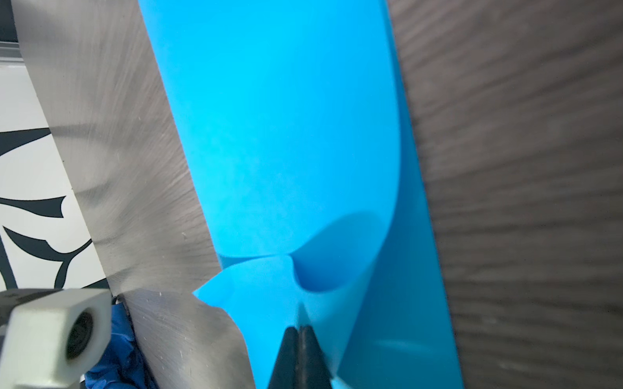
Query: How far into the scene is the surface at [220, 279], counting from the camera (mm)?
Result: 131 millimeters from the camera.
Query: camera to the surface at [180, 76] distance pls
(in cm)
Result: The depth is 10.5 centimeters.
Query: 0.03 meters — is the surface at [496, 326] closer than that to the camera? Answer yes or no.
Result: No.
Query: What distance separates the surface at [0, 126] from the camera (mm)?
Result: It's 503 millimeters away.
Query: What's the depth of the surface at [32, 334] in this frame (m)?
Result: Approximately 0.099 meters.
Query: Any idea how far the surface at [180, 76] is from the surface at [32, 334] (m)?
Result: About 0.109 meters.
